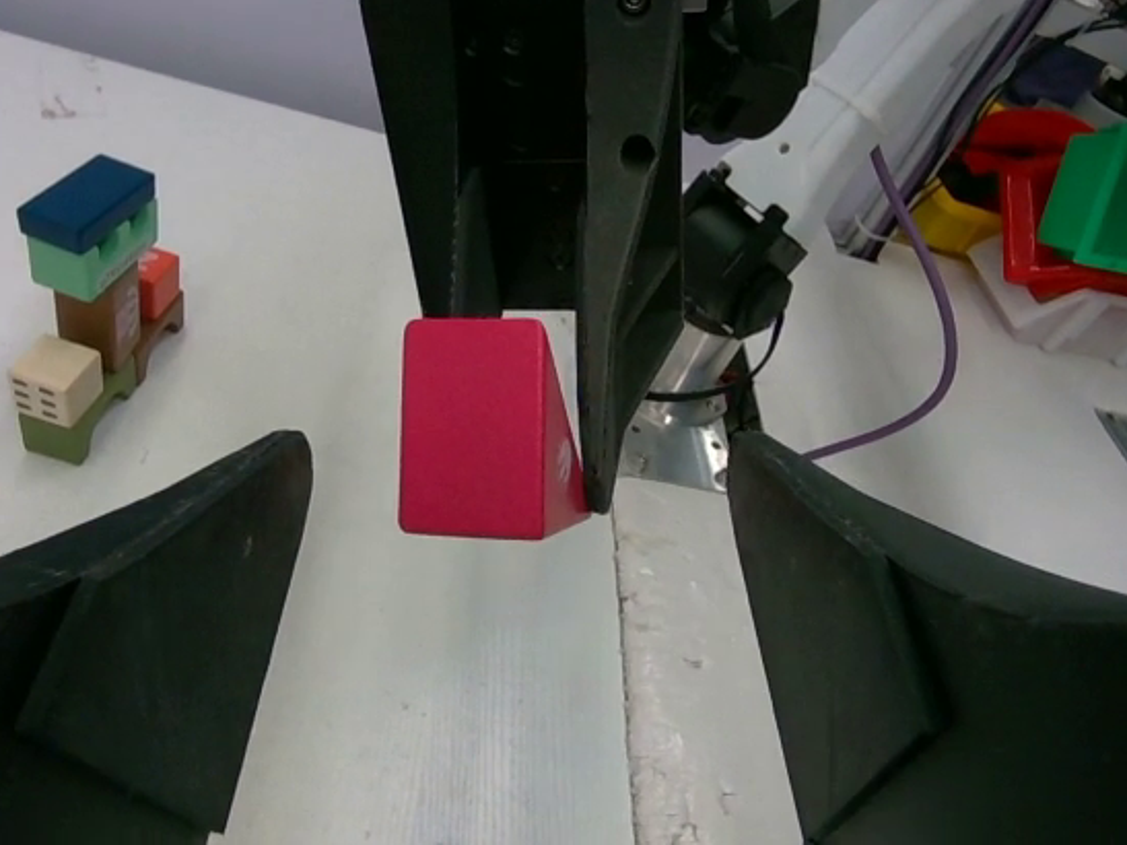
The span of the red block at 489,458 from edge to edge is 37 mm.
The wood block tower appears at a camera distance of 362 mm.
Given the red block at 489,458 and the green block at 81,277, the farther one from the lens is the green block.
